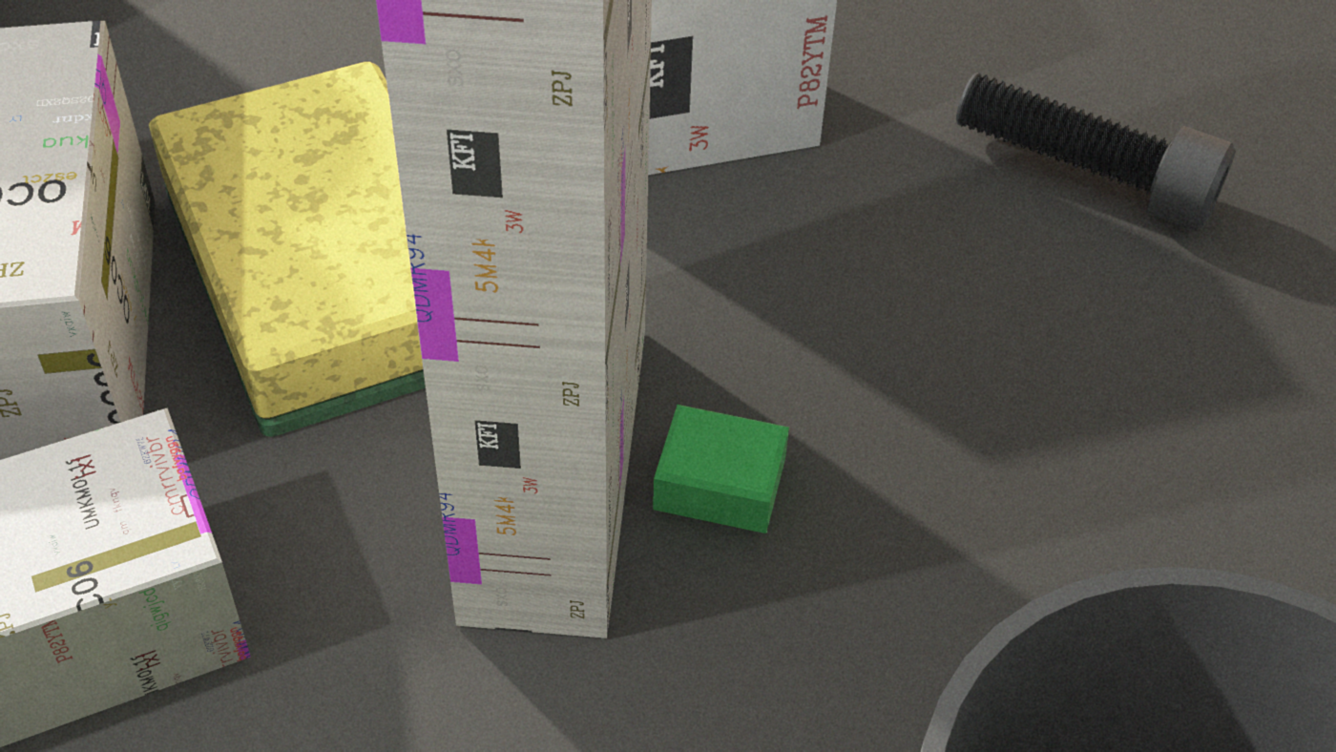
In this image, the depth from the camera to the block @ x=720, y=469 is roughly thirty-eight centimetres.
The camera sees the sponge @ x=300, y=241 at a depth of forty-one centimetres.
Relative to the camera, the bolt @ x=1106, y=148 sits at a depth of forty-six centimetres.
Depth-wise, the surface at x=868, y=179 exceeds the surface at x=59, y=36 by six centimetres.
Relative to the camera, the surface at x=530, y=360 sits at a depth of thirty centimetres.
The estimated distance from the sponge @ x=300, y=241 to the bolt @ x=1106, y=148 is twenty-one centimetres.
